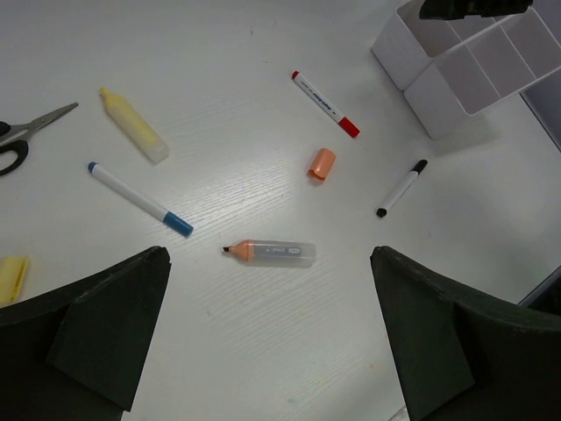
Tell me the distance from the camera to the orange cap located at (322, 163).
424 mm.

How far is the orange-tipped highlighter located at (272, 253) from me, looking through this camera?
368 mm.

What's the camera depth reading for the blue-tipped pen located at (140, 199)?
346 mm.

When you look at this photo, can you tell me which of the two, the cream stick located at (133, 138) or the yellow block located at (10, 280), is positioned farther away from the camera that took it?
The cream stick.

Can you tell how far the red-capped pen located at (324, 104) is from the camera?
467 mm.

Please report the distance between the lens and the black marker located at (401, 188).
459 mm.

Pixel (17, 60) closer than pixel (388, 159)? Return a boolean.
True

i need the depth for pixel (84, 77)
378 mm.

